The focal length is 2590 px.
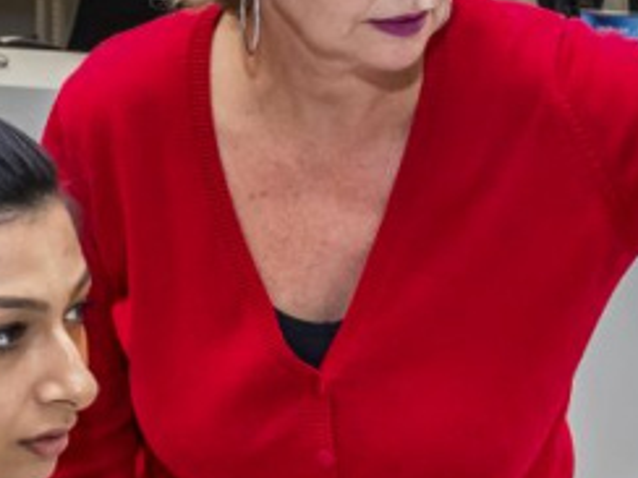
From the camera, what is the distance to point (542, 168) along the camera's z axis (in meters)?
1.65

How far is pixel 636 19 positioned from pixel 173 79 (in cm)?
290

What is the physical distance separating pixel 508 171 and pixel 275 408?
211 millimetres

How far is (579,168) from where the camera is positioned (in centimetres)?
165

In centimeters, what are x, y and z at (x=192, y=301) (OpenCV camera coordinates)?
(-8, 4, 168)

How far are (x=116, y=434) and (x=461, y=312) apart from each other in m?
0.28

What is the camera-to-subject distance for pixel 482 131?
164cm

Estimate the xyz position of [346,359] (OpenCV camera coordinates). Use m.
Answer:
(0.02, 0.08, 1.63)

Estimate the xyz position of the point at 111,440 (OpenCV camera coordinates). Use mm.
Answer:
(-143, 138, 1775)

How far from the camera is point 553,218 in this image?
1.65 metres

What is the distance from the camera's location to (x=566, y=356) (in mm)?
1696

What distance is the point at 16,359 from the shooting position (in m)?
1.59

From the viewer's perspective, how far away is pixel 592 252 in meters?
1.67

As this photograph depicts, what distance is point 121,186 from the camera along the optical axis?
5.60ft

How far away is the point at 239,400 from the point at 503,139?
24 centimetres

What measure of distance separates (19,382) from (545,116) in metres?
0.37

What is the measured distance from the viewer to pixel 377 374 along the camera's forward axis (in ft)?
5.37

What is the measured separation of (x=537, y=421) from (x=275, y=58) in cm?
29
